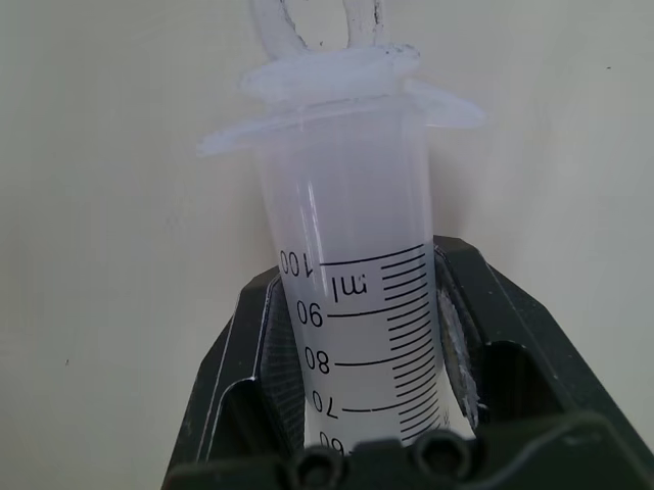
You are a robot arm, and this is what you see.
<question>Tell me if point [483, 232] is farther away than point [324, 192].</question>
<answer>yep</answer>
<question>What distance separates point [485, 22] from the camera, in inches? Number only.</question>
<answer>3.8</answer>
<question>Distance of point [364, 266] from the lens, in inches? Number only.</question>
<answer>2.9</answer>
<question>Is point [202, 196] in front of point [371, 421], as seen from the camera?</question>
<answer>nope</answer>
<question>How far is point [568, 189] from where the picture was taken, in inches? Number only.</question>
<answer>4.1</answer>
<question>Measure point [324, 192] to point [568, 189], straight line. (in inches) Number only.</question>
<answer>2.8</answer>
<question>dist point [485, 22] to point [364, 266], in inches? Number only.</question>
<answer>2.8</answer>
